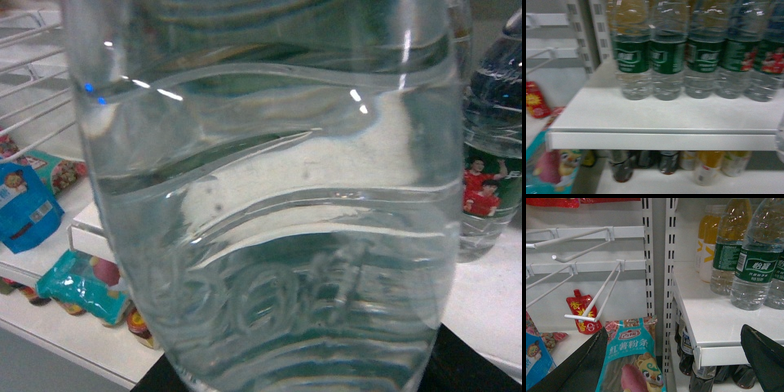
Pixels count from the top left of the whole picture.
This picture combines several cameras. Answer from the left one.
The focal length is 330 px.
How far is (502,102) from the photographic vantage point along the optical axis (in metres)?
0.190

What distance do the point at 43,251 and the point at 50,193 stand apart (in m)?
0.116

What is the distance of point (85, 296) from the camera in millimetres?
543

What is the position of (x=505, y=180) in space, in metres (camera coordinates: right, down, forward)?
(0.160, -0.015, 0.217)

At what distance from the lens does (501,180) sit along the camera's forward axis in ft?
0.715

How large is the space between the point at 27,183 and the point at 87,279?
226mm

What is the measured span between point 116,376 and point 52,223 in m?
0.355

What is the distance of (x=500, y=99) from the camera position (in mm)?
190

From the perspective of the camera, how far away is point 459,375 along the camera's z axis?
0.061 metres

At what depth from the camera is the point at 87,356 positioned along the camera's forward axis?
733mm

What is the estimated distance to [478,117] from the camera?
203mm

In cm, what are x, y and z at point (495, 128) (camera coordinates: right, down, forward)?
(14.0, -4.5, 19.9)

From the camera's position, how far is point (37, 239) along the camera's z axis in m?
0.637
